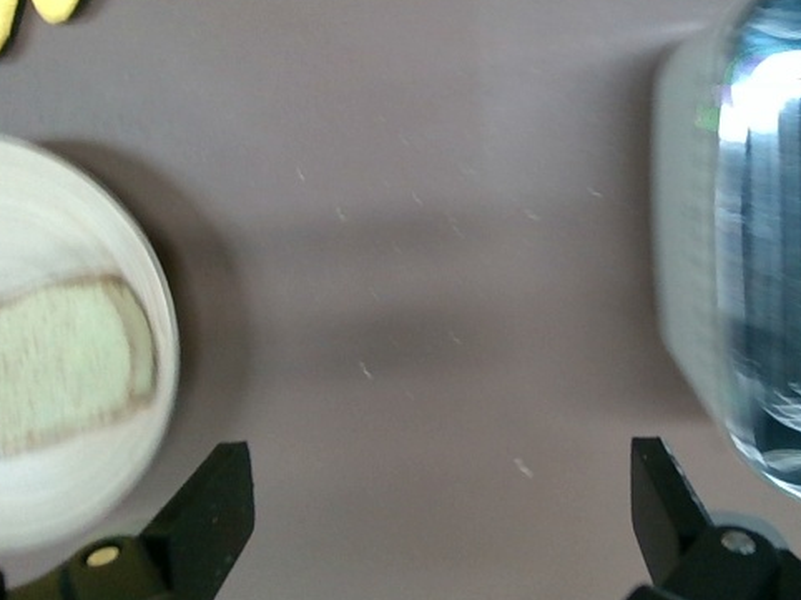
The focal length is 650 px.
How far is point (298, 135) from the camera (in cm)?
47.3
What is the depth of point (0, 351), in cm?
48.8
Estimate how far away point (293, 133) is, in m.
0.47
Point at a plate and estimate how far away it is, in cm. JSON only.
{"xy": [67, 512], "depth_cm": 50.2}
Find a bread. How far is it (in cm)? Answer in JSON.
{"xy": [57, 364], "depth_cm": 48.6}
